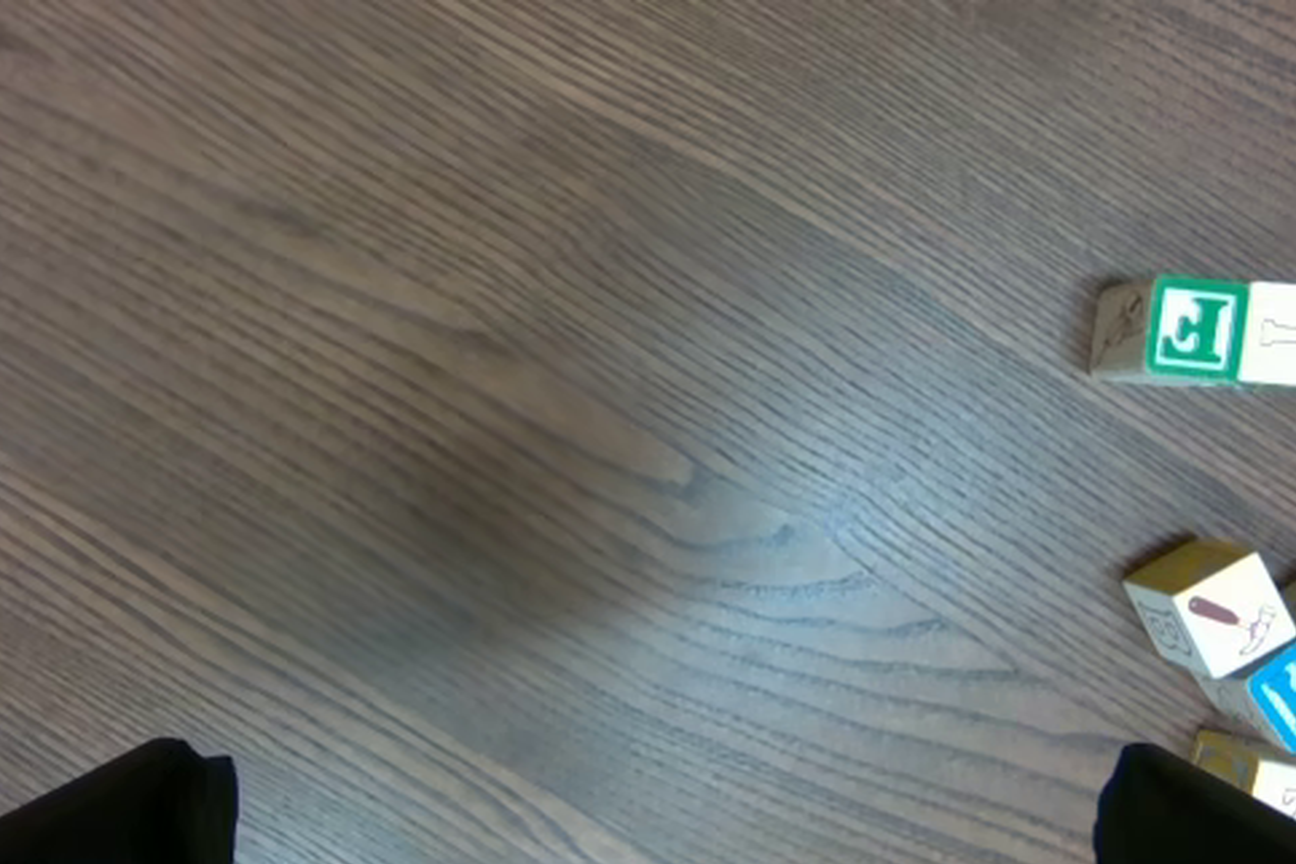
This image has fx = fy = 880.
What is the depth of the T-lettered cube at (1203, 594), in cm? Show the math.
True size ≈ 4.2 cm
Edge pixels: (1180, 547), (1240, 667)
Size in pixels = √((1240 − 1180)² + (667 − 547)²) = 134 px
Distance from the camera = focal length × true size ÷ size in pixels = 880 × 4.2 ÷ 134 = 27.6 cm
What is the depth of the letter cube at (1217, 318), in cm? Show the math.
True size ≈ 3.0 cm
Edge pixels: (1216, 381), (1219, 282)
Size in pixels = √((1219 − 1216)² + (381 − 282)²) = 99 px
Distance from the camera = focal length × true size ÷ size in pixels = 880 × 3.0 ÷ 99 = 26.7 cm
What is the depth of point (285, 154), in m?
0.29
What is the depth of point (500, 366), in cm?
29.2
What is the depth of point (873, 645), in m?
0.30
